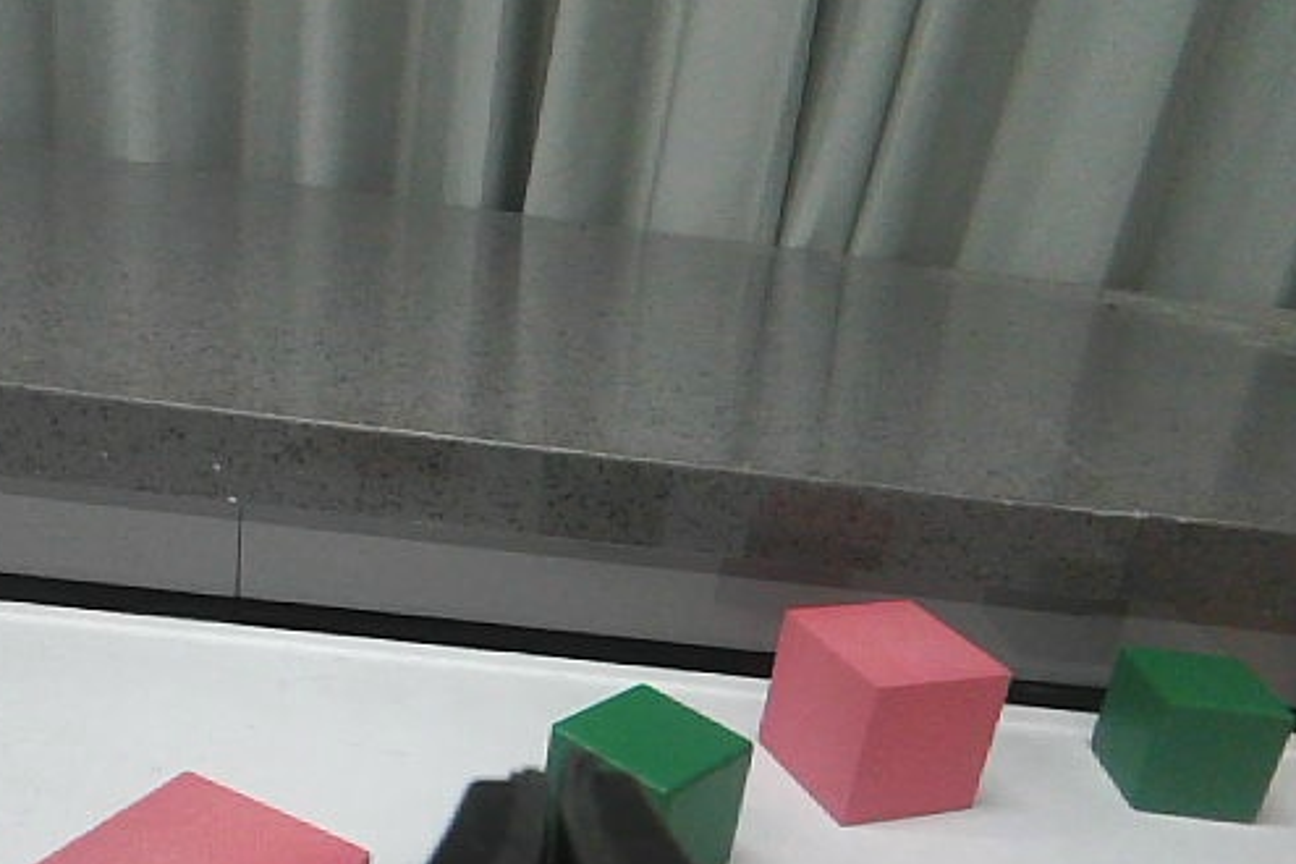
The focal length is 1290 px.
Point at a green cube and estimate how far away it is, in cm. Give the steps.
Position in the image: (689, 763)
Endpoints: (570, 717), (736, 812)
Apparent size = sqrt((736 - 570)^2 + (812 - 717)^2) = 191 px
Real size: about 6.2 cm
Distance = focal length * real size / apparent size = 1290 * 6.2 / 191 = 41.9 cm
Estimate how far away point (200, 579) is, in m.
0.556
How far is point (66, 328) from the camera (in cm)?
59.4
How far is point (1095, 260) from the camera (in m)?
1.139
